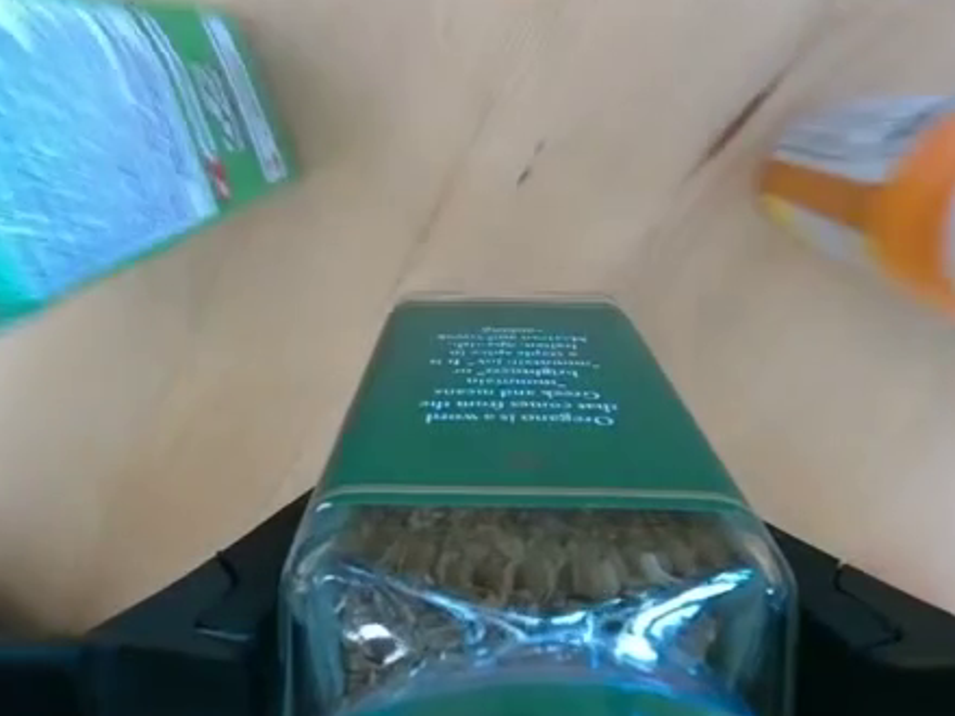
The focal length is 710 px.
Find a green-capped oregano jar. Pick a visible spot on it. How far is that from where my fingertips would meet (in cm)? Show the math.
Where the fingertips would meet: at (501, 503), depth ≈ 11.0 cm
Green-capped oregano jar: at (539, 576), depth ≈ 6.2 cm
Forward = object depth - fingertip depth = 6.2 - 11.0 = -4.8 cm
Right of the fingertips ≈ -0.1 cm
Down from the fingertips ≈ -0.2 cm
Total distance = sqrt(forward^2 + right^2 + down^2) = sqrt((-4.8)^2 + (-0.1)^2 + (-0.2)^2) = 4.8 cm
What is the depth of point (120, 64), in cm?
11.2
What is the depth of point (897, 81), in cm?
16.7
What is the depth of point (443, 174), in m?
0.19
